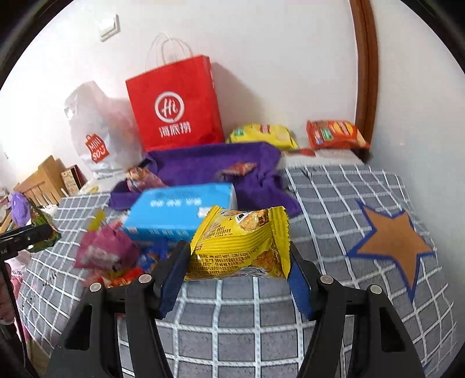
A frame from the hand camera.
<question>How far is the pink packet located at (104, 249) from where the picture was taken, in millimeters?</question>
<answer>Approximately 182 mm</answer>
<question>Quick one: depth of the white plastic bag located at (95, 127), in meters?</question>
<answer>Approximately 0.366 m</answer>
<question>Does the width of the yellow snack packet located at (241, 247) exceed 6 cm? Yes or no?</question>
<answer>No</answer>
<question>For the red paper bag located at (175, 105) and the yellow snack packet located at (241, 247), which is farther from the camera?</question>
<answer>The red paper bag</answer>
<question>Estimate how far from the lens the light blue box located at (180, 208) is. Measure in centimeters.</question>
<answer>Approximately 22.3 cm</answer>
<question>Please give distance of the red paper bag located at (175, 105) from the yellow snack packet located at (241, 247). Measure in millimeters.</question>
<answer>Approximately 433 mm</answer>
